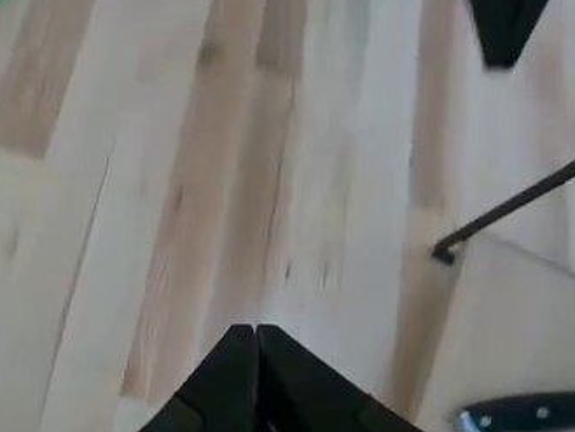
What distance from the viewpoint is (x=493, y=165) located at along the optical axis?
0.48m

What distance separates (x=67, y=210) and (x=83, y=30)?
14.6 cm

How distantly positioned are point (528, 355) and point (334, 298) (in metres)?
0.12

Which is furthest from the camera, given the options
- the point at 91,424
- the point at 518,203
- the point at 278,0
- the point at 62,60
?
the point at 278,0

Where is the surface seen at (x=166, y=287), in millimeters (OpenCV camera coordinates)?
(-80, 47, 368)

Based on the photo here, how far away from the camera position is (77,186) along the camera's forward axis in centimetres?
37.5

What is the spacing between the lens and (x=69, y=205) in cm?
36.9

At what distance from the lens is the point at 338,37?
483 millimetres

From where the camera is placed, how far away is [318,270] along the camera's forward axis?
0.40m

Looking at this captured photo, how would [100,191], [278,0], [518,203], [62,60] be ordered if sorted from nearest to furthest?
[518,203] → [100,191] → [62,60] → [278,0]

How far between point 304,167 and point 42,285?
0.20m

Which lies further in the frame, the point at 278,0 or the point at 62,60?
the point at 278,0

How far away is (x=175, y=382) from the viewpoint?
34.8cm

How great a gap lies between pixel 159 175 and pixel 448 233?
0.712 feet

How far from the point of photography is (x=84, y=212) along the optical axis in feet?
1.22

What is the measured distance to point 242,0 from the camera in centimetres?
47.0

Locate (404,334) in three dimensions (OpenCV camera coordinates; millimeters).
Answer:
(79, 83, 404)

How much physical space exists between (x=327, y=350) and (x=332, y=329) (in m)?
0.01

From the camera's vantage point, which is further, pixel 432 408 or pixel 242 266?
pixel 242 266

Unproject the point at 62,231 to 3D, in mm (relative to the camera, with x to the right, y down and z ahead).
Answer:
(-150, 10, 361)

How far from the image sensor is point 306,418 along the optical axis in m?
0.07

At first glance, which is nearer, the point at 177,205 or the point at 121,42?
the point at 177,205

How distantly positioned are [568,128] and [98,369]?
16.63 inches
